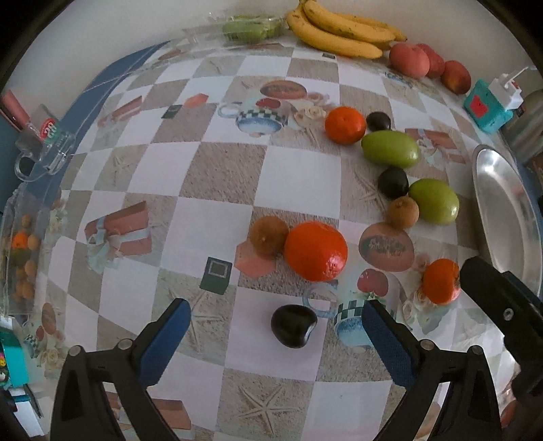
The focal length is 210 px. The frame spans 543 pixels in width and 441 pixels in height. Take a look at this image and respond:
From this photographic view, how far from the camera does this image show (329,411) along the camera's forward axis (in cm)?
11.5

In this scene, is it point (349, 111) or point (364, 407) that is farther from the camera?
point (349, 111)

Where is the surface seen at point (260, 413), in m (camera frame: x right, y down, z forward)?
(-0.011, 0.131, 0.116)

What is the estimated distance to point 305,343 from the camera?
0.119m

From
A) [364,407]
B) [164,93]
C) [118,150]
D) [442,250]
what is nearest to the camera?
[364,407]

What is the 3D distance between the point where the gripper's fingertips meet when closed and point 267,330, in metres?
0.029

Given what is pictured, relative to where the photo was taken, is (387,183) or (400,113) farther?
(400,113)

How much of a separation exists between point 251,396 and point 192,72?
1.259 ft

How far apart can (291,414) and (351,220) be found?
15.8 cm

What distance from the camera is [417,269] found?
0.470 feet

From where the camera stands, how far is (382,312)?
8.7cm

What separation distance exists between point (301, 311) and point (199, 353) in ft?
0.273

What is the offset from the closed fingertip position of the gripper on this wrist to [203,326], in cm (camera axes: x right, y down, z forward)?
(-5.2, 2.9, 0.6)

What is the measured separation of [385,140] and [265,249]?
0.434 ft

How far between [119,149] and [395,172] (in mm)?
295

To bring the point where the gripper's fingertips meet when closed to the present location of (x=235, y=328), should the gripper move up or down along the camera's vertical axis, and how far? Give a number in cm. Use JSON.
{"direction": "down", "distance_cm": 2.9}

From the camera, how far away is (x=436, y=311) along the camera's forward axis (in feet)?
0.435

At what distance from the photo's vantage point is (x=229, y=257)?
14.9cm

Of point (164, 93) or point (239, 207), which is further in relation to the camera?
point (164, 93)

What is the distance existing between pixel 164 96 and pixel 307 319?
30.6 cm

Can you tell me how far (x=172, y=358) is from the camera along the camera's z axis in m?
0.128

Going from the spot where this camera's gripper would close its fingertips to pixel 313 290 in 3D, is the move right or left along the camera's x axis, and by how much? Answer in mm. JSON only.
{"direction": "right", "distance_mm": 27}

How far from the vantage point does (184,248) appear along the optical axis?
151 mm

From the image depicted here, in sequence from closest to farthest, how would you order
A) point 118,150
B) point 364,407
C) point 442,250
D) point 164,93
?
point 364,407 → point 442,250 → point 118,150 → point 164,93

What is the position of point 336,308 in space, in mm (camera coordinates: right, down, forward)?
(43, 49, 137)

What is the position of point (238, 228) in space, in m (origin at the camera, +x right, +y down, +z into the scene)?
(-0.028, -0.008, 0.154)

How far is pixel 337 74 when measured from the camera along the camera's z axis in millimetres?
203
